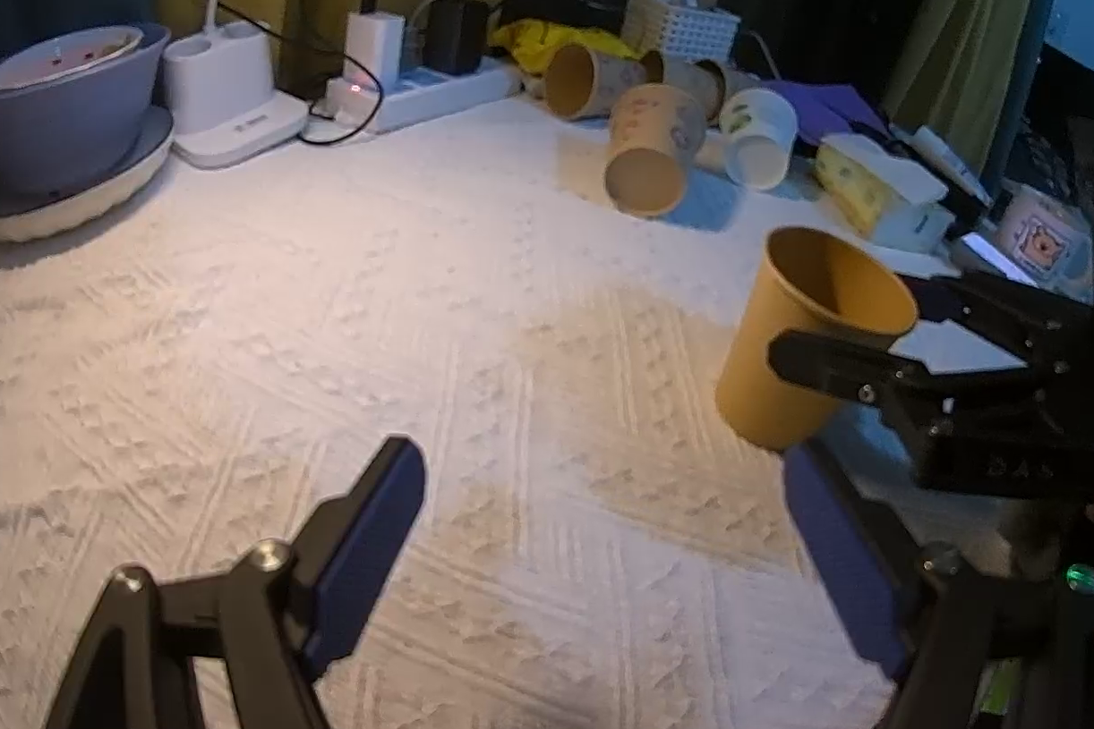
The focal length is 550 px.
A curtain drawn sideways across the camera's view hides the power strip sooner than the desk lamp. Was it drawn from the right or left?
right
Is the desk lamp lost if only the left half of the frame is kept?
no
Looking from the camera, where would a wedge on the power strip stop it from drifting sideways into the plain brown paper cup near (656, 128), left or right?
right
